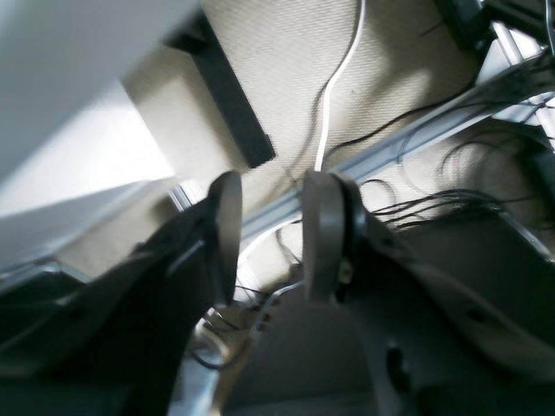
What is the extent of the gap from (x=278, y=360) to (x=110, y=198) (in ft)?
2.12

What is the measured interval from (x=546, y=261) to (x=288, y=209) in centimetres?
53.9

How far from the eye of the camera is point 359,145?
77.9 cm

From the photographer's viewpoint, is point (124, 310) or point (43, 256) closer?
point (124, 310)

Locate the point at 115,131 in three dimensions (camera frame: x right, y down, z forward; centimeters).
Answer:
(-42.4, -20.0, 82.4)

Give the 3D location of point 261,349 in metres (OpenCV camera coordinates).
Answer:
(-0.029, 0.248, 0.546)

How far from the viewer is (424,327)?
0.210 feet

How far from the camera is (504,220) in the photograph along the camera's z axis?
22.79 inches

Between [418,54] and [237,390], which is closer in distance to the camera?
[237,390]

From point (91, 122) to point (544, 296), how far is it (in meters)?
0.92

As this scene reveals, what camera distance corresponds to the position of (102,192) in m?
0.75

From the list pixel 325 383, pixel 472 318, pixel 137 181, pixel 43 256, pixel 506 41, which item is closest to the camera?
pixel 472 318

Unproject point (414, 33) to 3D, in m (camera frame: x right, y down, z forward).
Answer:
(0.295, -0.374, 0.673)

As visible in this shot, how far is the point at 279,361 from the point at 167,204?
67.3cm

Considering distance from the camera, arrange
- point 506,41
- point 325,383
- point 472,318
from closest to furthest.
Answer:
point 472,318
point 325,383
point 506,41

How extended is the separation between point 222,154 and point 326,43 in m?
0.40

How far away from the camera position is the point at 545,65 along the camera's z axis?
0.43 m

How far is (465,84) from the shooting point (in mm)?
664

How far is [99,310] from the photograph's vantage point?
2.42 inches

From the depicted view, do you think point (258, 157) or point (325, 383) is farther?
point (258, 157)

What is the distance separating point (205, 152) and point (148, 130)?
7.50 inches

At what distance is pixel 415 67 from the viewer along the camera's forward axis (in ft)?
2.26

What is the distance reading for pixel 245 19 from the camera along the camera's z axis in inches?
31.43
